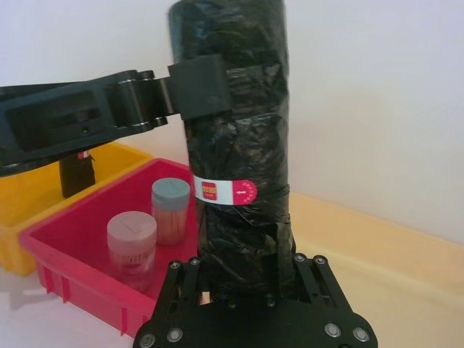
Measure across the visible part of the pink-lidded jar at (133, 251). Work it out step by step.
Actual span ≈ 4.3 cm
Endpoints: (110, 251), (154, 251)
Span in the image = 154 - 110 = 44 px
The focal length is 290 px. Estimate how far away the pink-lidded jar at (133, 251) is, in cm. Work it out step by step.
Distance = focal length · actual span / span in the image = 290 · 4.3 / 44 = 28.3 cm
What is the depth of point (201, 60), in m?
0.093
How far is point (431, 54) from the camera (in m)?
0.337
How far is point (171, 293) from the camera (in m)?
0.131
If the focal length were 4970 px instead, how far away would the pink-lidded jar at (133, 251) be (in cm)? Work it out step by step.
Distance = focal length · actual span / span in the image = 4970 · 4.3 / 44 = 485.7 cm
